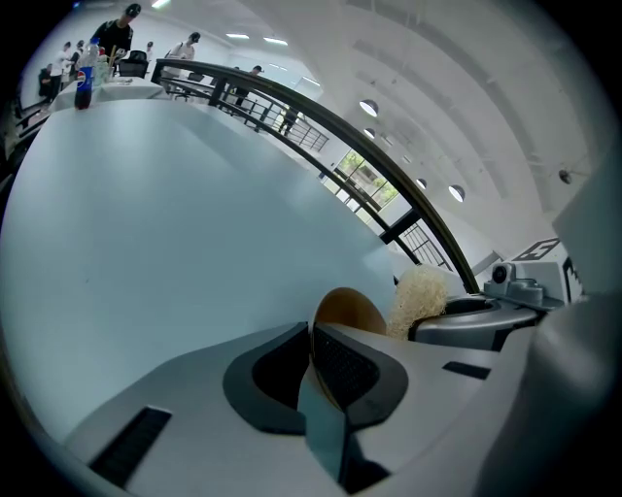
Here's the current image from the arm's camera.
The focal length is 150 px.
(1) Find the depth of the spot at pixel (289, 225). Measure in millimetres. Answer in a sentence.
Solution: The distance between the lens and the spot at pixel (289, 225) is 270 millimetres.
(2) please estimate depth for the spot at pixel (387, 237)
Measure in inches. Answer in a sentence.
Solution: The estimated depth of the spot at pixel (387, 237) from the camera is 28.1 inches.
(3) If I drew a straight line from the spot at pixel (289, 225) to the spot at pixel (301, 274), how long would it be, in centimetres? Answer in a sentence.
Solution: The Euclidean distance from the spot at pixel (289, 225) to the spot at pixel (301, 274) measures 10.2 centimetres.
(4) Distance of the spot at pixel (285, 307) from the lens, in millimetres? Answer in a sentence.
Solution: The camera is separated from the spot at pixel (285, 307) by 167 millimetres.
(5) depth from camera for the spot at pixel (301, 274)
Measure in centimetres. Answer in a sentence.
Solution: The spot at pixel (301, 274) lies at roughly 21.5 centimetres from the camera.
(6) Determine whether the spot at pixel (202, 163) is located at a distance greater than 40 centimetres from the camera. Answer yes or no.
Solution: No
